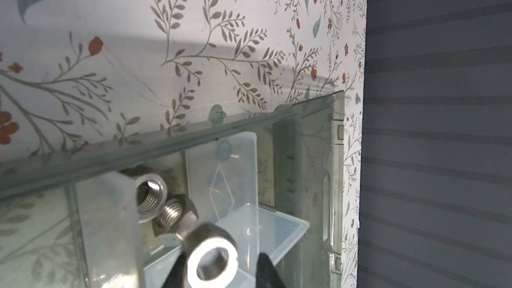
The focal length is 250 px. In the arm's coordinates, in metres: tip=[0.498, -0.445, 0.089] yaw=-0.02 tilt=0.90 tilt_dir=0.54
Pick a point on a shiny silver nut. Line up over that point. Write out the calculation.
Shiny silver nut: pixel (212, 266)
Going straight down, the gripper lands at: (219, 270)
Offset right in the image ≈ -0.003 m
Offset up in the image ≈ 0.004 m
Image right, in the arm's axes = (cos(yaw), sin(yaw)) = (cos(-0.02), sin(-0.02)) = (1.000, -0.020)
Image up, in the arm's axes = (-sin(yaw), cos(yaw)) = (0.020, 1.000)
Move = offset right × image right + offset up × image up = -0.003 × (1.000, -0.020) + 0.004 × (0.020, 1.000) = (-0.003, 0.004) m
New position = tip + move = (0.498, -0.445) + (-0.003, 0.004) = (0.495, -0.441) m
Length of the move = √((-0.003)² + 0.004²) = 0.005 m
Lined up before the move (within 0.02 m)? 0.005 < 0.02, so yes
